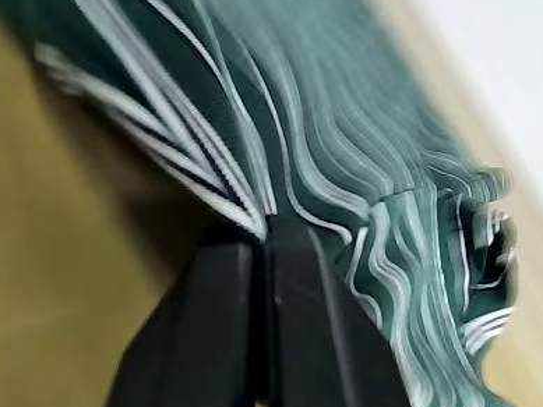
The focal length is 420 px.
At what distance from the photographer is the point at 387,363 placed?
0.071 metres

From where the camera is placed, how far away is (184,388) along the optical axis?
62 mm

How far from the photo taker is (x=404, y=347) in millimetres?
221

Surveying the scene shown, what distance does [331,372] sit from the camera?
68mm

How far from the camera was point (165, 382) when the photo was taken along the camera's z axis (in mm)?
62

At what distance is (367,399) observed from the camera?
0.214 feet

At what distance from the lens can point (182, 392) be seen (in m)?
0.061
